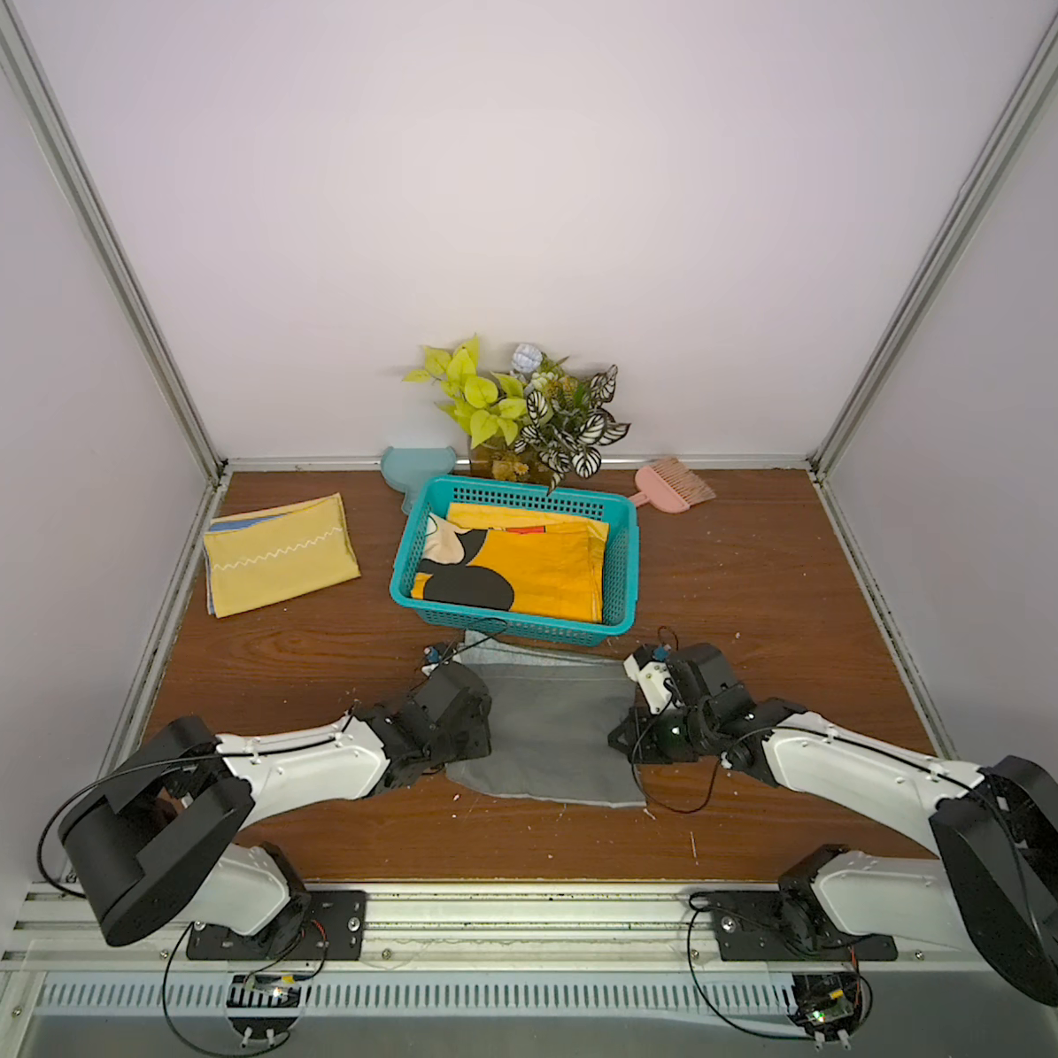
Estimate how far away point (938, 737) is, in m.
0.941
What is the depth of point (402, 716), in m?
0.699
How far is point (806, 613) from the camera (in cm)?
103.6
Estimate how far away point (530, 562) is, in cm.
102.9
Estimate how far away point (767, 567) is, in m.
1.098
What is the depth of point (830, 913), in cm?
62.9
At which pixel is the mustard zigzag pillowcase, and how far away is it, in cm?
(301, 546), 110.0 cm
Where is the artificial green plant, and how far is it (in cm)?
(538, 420), 94.3 cm
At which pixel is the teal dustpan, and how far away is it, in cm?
(407, 469), 122.2 cm
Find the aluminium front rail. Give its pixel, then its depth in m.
(658, 924), 0.764 m
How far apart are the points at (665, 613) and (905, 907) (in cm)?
53.1
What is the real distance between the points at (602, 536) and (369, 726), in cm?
56.1
